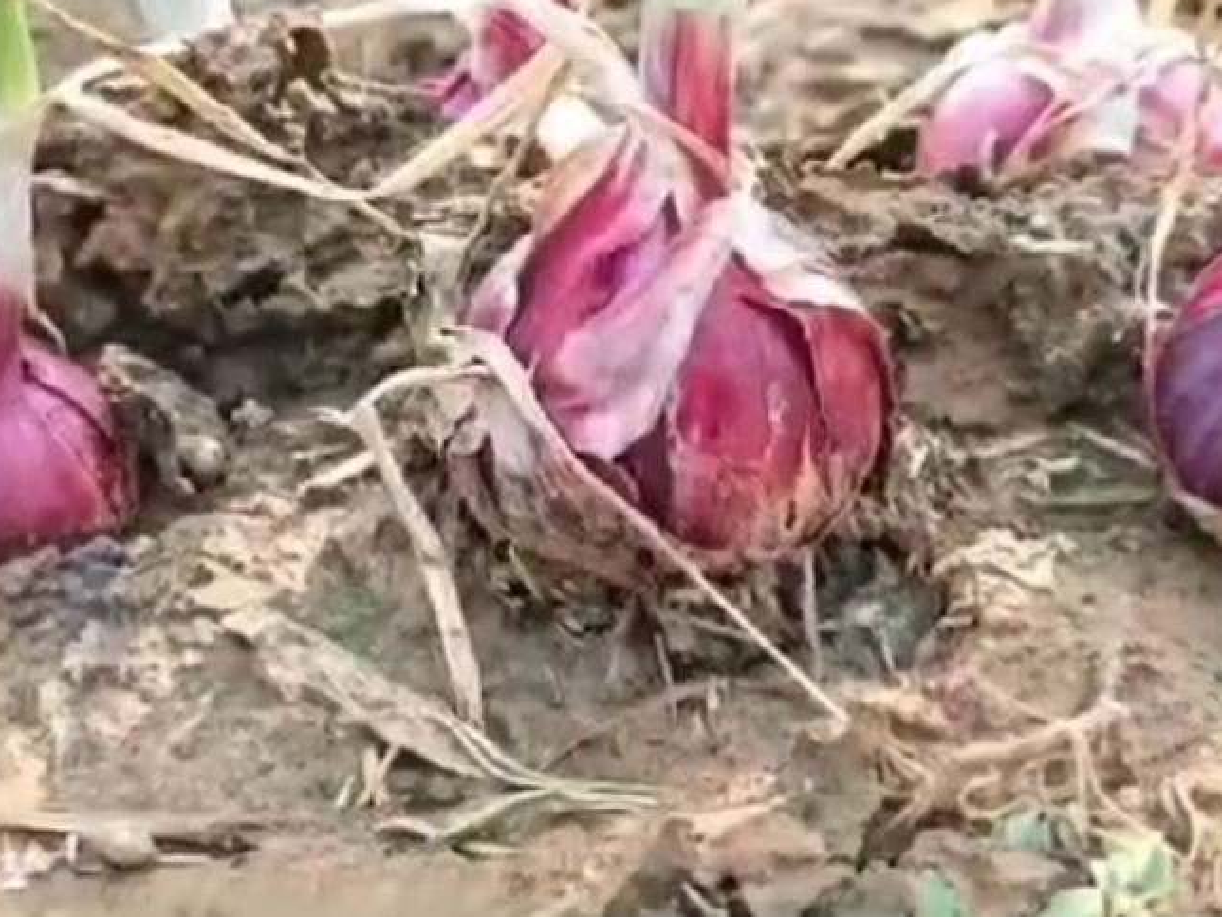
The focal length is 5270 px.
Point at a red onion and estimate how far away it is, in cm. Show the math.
Pixel: (672, 373)
Edges: (526, 240), (835, 519)
Size in pixels = √((835 - 526)² + (519 - 240)²) = 416 px
Real size ≈ 6.7 cm
Depth = focal length · real size / size in pixels = 5270 · 6.7 / 416 = 84.9 cm
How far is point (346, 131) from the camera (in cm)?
98.9
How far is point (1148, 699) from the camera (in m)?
0.86
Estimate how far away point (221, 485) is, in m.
0.92
